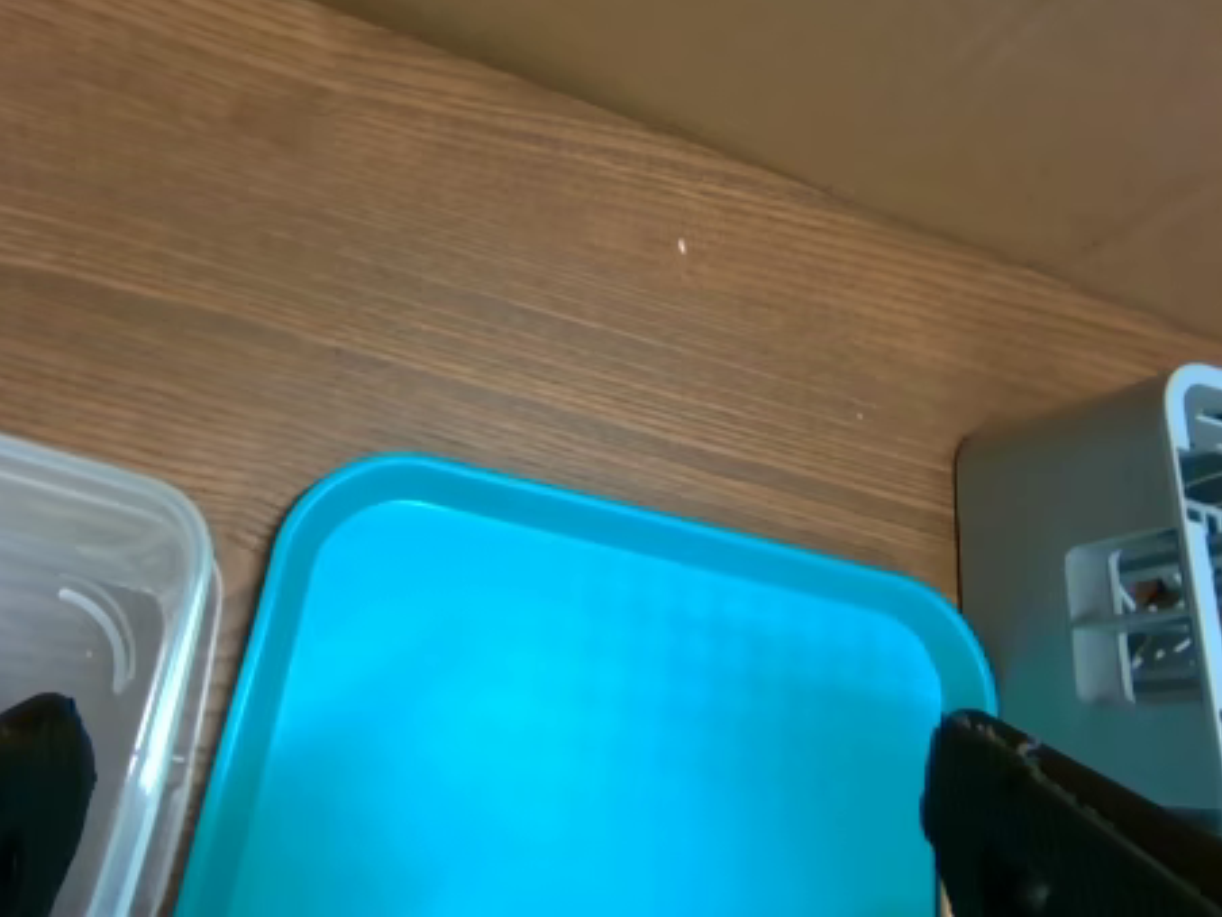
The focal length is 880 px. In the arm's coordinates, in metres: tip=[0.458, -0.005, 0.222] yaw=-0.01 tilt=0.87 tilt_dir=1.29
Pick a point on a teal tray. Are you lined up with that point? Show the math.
Teal tray: pixel (590, 701)
Spot straight below the gripper: (299, 759)
Gap right in the picture: about 0.106 m
Gap up in the picture: about 0.023 m
Picture right, in the arm's axes = (cos(yaw), sin(yaw)) = (cos(-0.01), sin(-0.01)) = (1.000, -0.010)
Picture up, in the arm's axes = (-sin(yaw), cos(yaw)) = (0.010, 1.000)
Move = gap right * picture right + gap up * picture up = 0.106 * (1.000, -0.010) + 0.023 * (0.010, 1.000) = (0.106, 0.022) m
New position = tip + move = (0.458, -0.005) + (0.106, 0.022) = (0.564, 0.017) m
Distance to move = sqrt(0.106^2 + 0.022^2) = 0.108 m
Lined up (within 0.02 m)? 0.108 >= 0.02, so no
